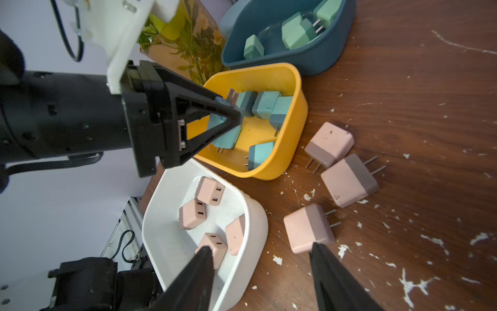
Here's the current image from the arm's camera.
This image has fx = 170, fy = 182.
[request] If this image were displayed normally, would the part of the white tray at (x=171, y=243) show up on the right or left half?
[reply] Left.
[request] Which way should the white tray at (x=171, y=243) slide to get closer to the centre of the photo, right or left?
[reply] Right.
